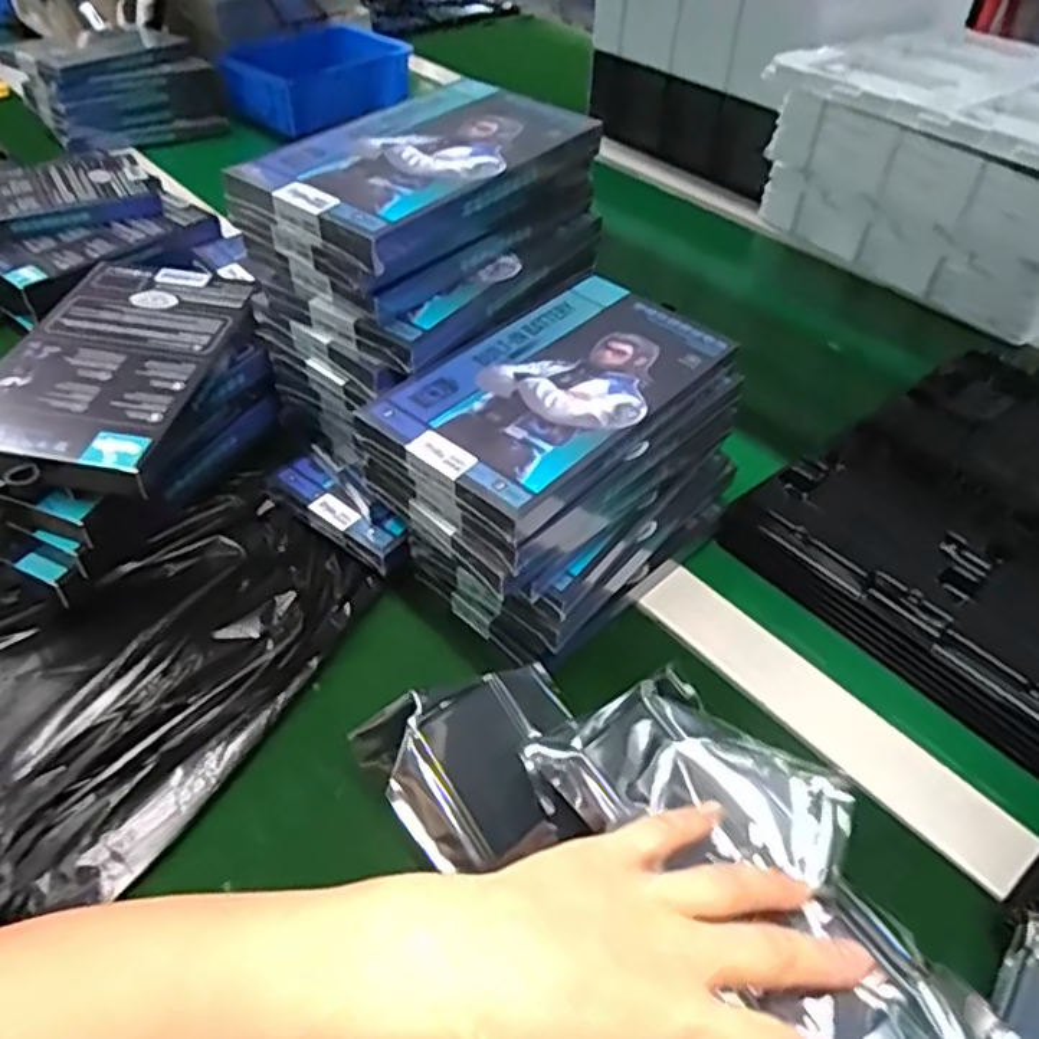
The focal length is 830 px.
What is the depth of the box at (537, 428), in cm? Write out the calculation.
Endpoints: (391, 507), (700, 327)
Actual size: about 16.7 cm
Size in pixels = sqrt((700 - 391)^2 + (507 - 327)^2) = 358 px
Depth = focal length * actual size / size in pixels = 830 * 16.7 / 358 = 38.7 cm
